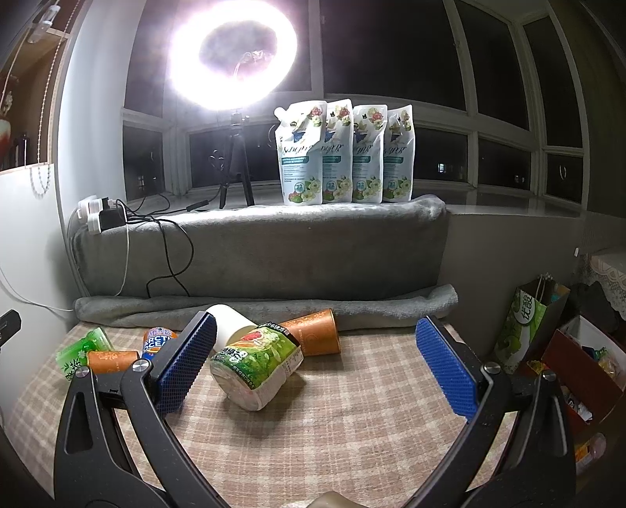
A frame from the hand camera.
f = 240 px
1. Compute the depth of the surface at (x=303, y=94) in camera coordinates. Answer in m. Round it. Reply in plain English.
The surface at (x=303, y=94) sits 0.98 meters from the camera.
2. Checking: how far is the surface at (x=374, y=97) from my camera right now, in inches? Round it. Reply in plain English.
From the lens, the surface at (x=374, y=97) is about 40 inches away.
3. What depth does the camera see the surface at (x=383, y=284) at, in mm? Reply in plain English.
From the lens, the surface at (x=383, y=284) is about 427 millimeters away.
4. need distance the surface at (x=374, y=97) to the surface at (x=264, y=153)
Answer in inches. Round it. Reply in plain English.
The actual distance between the surface at (x=374, y=97) and the surface at (x=264, y=153) is close to 24 inches.
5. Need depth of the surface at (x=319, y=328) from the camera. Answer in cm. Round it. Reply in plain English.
The z-distance from the camera to the surface at (x=319, y=328) is 32 centimeters.
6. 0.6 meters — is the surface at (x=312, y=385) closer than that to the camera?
yes
